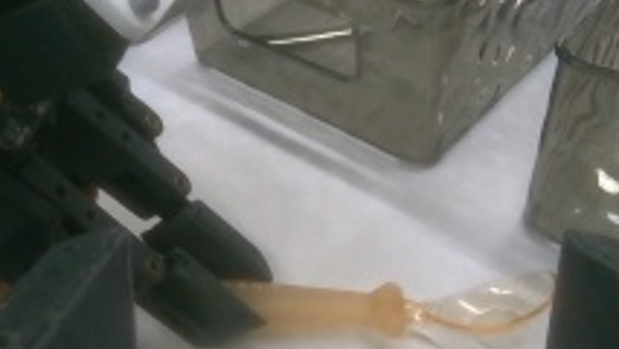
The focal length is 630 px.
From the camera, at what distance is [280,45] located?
0.940ft

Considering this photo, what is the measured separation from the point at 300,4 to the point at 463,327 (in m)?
0.140

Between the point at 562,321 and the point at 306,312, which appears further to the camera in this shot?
the point at 306,312

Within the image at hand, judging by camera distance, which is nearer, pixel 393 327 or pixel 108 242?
pixel 108 242

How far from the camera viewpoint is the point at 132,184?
0.671 feet

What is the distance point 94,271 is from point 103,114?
0.401 feet

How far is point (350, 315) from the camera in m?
0.213

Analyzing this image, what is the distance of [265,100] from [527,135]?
0.404 ft

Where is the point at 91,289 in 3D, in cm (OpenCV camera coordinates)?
(-2.7, 1.4, 7.7)

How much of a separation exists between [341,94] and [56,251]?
0.202 meters

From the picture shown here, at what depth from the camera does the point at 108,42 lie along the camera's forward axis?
14.6cm

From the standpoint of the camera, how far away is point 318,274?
235mm

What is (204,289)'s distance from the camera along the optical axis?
194 mm

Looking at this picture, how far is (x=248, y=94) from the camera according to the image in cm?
32.1

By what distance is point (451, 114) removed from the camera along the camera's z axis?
0.860 ft

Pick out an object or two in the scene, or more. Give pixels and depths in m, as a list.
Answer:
- white table (309,237): 0.250 m
- orange spoon (324,306): 0.212 m

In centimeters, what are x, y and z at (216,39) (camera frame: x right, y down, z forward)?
(-4.7, -6.7, 31.9)

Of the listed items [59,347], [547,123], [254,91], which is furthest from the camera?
[254,91]
